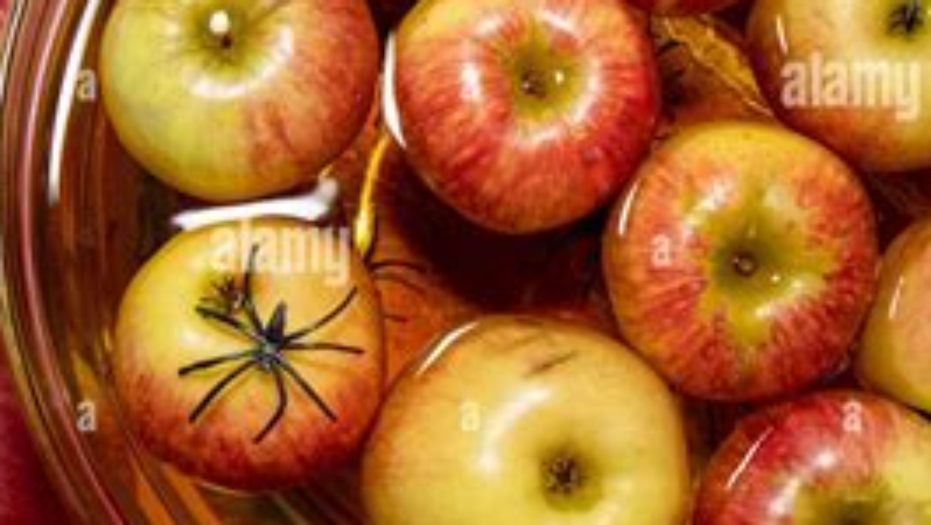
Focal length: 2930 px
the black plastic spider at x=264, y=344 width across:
4.2 centimetres
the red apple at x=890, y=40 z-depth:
70.7 centimetres
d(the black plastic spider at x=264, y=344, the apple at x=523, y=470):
6.9 centimetres
